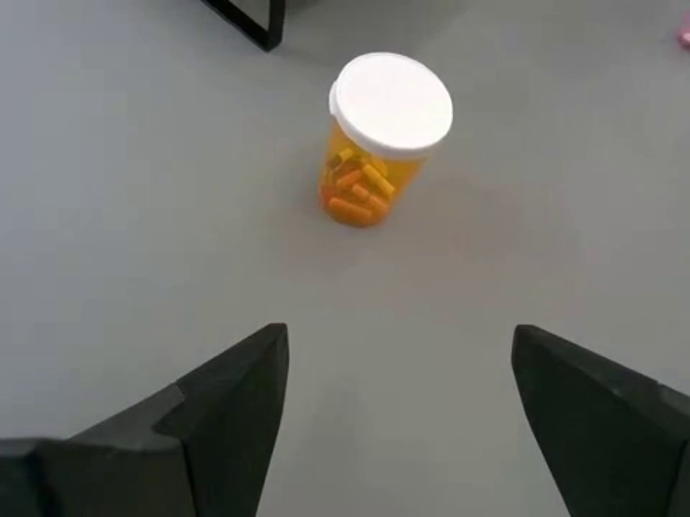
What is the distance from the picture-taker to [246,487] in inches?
3.14

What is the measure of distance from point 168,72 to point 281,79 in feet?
0.18

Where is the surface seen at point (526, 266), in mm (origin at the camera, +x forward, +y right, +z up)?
(230, 91, -4)

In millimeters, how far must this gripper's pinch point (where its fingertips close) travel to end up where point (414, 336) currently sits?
96

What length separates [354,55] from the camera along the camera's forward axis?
0.858 feet

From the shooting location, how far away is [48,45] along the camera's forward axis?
22.1cm

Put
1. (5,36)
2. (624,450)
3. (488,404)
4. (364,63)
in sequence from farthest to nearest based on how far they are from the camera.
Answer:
(5,36), (488,404), (364,63), (624,450)

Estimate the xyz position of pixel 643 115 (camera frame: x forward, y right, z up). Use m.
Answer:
(0.296, 0.196, 0.094)

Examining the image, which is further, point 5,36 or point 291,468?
point 5,36

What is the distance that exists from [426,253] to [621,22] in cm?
26.2

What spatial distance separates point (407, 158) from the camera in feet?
0.53

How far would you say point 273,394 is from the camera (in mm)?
93

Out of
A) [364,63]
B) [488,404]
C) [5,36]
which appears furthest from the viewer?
[5,36]

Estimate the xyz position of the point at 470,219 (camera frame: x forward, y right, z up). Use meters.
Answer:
(0.235, 0.064, 0.020)

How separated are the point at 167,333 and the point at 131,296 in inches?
0.82

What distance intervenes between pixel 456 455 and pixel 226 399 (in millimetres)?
145

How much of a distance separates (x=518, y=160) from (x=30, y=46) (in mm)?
249

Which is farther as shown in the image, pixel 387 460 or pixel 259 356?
pixel 387 460

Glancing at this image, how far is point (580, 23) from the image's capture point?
321 millimetres

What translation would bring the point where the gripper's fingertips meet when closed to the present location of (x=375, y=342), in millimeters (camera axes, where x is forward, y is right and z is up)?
(89, 0, -16)

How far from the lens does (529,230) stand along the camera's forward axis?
0.24m

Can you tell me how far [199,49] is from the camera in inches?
9.42

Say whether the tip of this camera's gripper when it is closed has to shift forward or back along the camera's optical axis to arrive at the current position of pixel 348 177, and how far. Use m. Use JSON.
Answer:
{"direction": "forward", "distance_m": 0.078}

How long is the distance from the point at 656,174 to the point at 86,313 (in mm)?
314

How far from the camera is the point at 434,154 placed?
24.6 centimetres

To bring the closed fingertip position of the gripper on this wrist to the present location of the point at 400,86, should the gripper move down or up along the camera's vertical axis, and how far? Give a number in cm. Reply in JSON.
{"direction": "up", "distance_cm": 8.2}

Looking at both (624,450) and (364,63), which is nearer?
(624,450)
